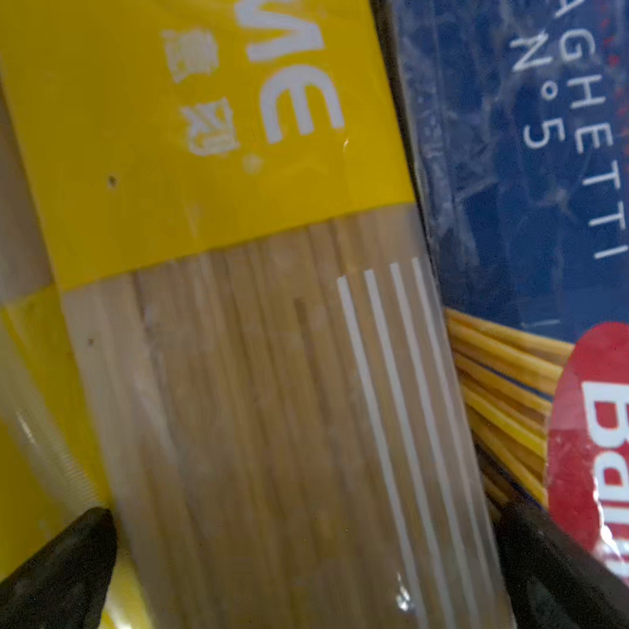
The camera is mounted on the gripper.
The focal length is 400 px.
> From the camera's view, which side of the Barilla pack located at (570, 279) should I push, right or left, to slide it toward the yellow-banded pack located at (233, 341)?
right
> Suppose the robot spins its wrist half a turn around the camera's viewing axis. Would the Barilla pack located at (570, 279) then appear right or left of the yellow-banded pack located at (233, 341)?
left
